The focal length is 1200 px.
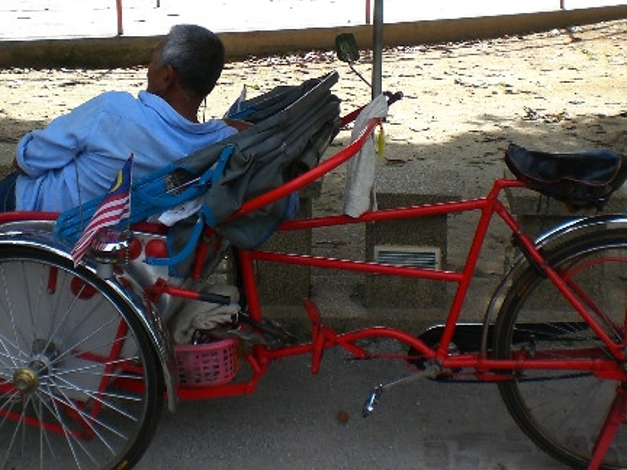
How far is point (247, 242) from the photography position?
356 cm

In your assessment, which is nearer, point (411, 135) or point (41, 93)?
point (411, 135)

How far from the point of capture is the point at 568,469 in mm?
3782

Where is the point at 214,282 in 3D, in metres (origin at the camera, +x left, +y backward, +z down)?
(0.35, -4.18, 0.16)

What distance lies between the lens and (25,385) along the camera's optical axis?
3606 millimetres

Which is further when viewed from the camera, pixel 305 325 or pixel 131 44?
pixel 131 44

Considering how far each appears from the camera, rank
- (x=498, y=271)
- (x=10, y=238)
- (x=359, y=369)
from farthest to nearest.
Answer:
1. (x=498, y=271)
2. (x=359, y=369)
3. (x=10, y=238)

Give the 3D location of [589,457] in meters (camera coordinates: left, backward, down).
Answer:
(-0.85, -3.72, 0.68)

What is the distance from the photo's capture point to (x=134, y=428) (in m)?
3.69

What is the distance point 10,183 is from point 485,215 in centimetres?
155

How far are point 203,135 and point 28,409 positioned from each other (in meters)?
1.14

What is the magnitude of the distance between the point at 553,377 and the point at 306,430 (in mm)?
866

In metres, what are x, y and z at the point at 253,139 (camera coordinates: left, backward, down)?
(0.18, -3.53, -0.28)

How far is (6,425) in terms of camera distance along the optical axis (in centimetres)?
406

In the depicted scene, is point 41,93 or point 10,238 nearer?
point 10,238

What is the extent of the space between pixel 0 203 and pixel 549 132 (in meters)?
5.31

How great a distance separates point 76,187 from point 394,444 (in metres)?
1.33

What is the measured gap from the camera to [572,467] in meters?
3.74

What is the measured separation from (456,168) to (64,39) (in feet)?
18.9

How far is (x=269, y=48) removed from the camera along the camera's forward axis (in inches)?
486

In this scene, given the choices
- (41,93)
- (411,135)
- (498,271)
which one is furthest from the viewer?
(41,93)

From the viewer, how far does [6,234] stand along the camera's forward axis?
349 cm

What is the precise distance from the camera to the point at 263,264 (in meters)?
4.85
